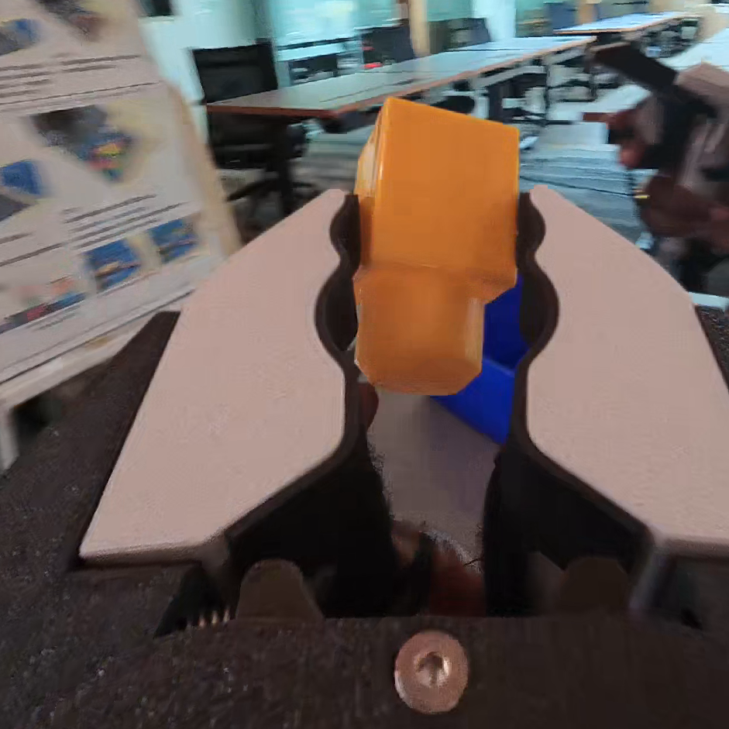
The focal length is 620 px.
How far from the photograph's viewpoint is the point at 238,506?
7.3 cm

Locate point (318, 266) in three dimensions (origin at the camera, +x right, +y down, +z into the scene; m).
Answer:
(-0.007, -0.017, 0.103)

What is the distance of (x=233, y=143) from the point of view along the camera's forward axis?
339.9 centimetres

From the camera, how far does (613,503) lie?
68mm

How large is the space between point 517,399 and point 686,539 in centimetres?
2.4

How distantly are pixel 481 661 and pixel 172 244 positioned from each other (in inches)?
23.53

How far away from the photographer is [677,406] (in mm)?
76

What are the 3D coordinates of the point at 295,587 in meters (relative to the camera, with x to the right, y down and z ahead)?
(-0.006, 0.020, 0.065)

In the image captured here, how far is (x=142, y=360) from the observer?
0.297 feet

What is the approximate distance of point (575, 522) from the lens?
7.1 centimetres

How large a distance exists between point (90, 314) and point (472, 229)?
49.4cm

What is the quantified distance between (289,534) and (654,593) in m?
0.039

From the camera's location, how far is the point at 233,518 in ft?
0.236

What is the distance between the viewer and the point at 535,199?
0.371ft

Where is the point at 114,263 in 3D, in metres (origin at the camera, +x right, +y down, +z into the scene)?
(-0.214, -0.094, 0.563)

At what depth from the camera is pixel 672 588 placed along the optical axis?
6.5 cm
